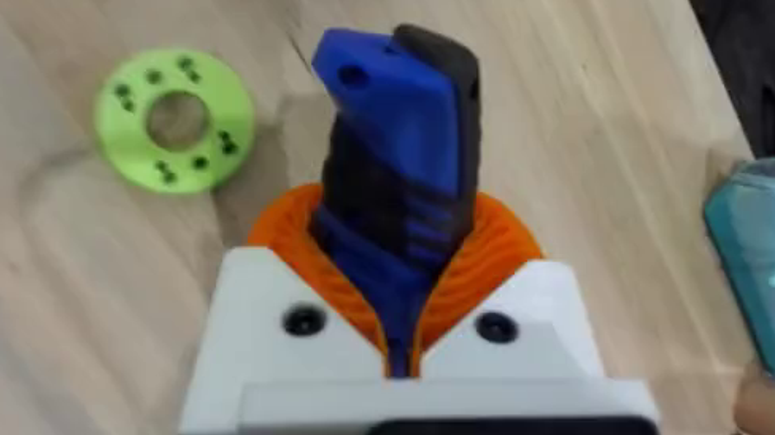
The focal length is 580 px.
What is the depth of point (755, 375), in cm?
55.0
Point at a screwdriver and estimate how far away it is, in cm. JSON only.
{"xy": [394, 167], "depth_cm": 15.5}
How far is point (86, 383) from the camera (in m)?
0.351
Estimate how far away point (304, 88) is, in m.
0.384
